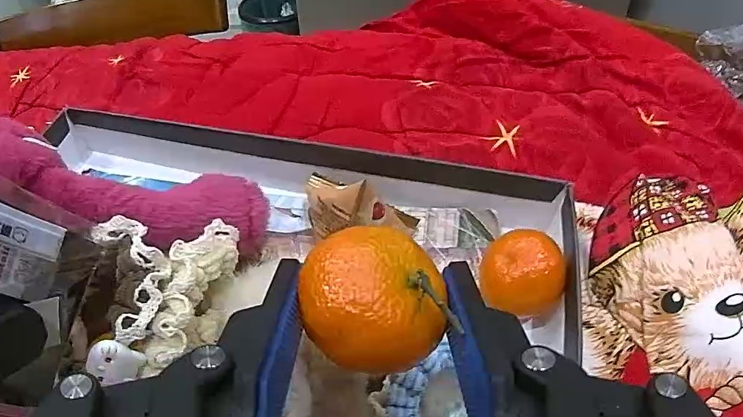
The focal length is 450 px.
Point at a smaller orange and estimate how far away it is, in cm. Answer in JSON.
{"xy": [522, 271], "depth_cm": 17.1}
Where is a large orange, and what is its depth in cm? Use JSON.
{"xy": [370, 297], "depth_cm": 9.8}
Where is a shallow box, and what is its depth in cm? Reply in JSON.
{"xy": [565, 232], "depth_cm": 18.9}
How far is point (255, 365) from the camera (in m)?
0.078
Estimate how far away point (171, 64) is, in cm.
33.6
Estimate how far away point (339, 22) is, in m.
1.188
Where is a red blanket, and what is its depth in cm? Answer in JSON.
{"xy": [454, 78], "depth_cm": 31.8}
